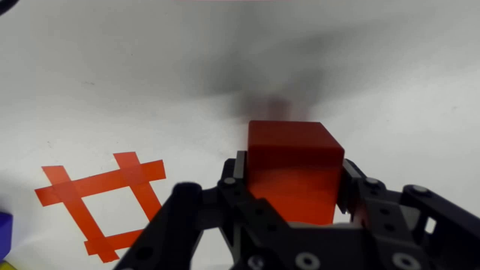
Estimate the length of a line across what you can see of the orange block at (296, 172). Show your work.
Physical size ≈ 5.1 cm
Edges: (246, 169), (341, 175)
Apparent size = √((341 - 246)² + (175 - 169)²) = 95 px
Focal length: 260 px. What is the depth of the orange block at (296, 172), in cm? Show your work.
Depth = focal length × physical size / apparent size = 260 × 5.1 / 95 = 14.0 cm
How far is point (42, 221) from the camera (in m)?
0.240
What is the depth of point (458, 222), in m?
0.097
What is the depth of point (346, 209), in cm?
13.8
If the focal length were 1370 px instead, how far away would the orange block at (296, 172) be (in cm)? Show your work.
Depth = focal length × physical size / apparent size = 1370 × 5.1 / 95 = 73.5 cm
